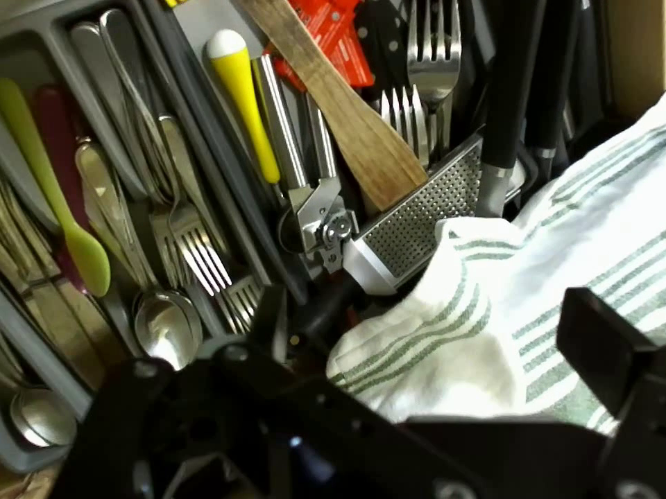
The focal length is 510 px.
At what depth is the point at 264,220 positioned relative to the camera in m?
0.407

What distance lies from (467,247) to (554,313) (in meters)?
0.080

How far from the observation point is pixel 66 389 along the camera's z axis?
408mm

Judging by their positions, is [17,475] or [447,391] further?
[17,475]

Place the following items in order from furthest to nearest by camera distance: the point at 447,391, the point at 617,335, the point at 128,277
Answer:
the point at 128,277
the point at 447,391
the point at 617,335

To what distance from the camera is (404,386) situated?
1.244 feet

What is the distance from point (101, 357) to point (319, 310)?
0.608 feet

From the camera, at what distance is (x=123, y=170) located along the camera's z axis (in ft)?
1.138

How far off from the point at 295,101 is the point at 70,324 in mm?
247

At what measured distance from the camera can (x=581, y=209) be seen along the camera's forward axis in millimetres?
435

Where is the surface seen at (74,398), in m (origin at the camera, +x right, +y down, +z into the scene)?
(-0.212, 0.122, 0.413)

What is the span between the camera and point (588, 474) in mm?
83

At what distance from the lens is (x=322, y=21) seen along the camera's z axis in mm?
354

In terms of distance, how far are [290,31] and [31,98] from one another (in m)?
0.178

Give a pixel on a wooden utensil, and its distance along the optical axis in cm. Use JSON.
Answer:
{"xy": [340, 104], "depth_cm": 38.1}

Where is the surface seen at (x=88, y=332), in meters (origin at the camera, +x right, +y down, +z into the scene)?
(-0.198, 0.067, 0.409)

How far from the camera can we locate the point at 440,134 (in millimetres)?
427
